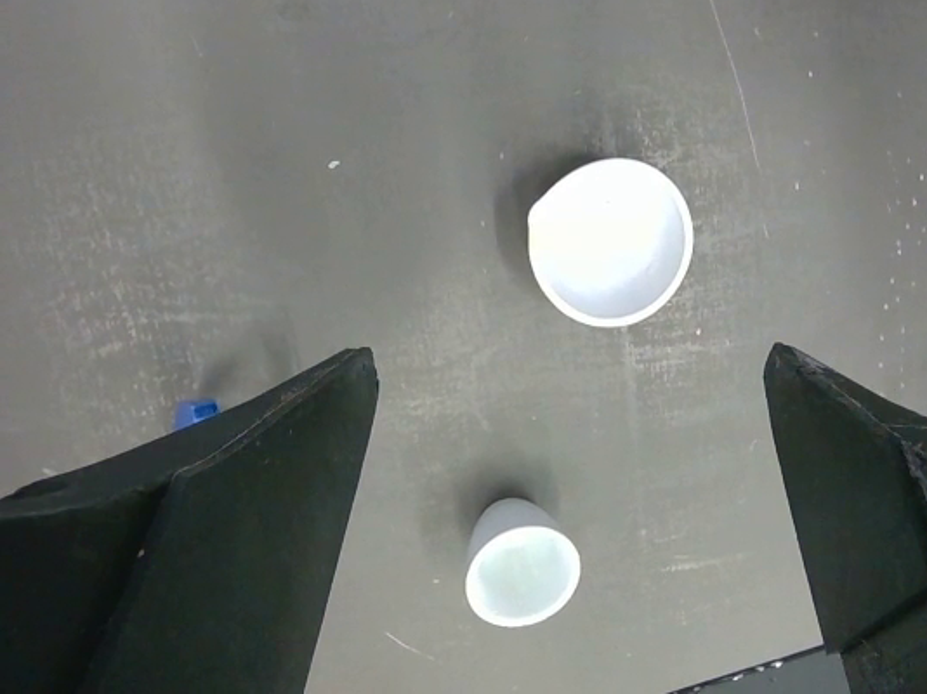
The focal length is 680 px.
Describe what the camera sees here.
Two white, round, open containers are on a worn grey surface: a wide, bowl-like one towards the top and a narrower, cup-like one towards the bottom. Two dark gripper fingers reach in from the left and right sides. A bit of something blue shows beside the left finger.
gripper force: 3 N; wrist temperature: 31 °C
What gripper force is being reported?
3 N
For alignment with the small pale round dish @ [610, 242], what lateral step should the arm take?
right 17 millimetres
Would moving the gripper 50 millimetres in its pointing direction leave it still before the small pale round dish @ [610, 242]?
yes
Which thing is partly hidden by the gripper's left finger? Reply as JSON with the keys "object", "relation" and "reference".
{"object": "small blue object", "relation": "partly hidden behind", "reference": "left gripper finger"}
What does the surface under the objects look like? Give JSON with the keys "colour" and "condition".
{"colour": "grey", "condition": "scratched and scuffed, with small pale specks"}
